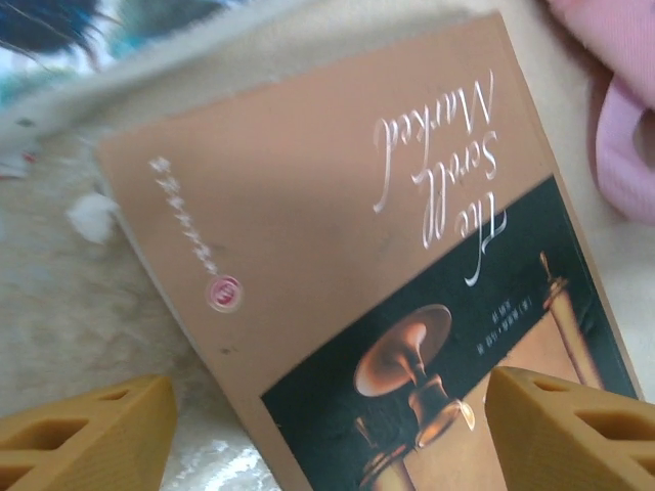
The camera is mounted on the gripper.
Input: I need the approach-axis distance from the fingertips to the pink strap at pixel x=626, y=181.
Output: 10.7 cm
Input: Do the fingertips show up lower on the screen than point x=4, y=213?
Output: yes
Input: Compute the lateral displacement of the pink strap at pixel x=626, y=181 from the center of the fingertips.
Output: 13.8 cm right
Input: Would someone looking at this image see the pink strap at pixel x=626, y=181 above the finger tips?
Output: yes
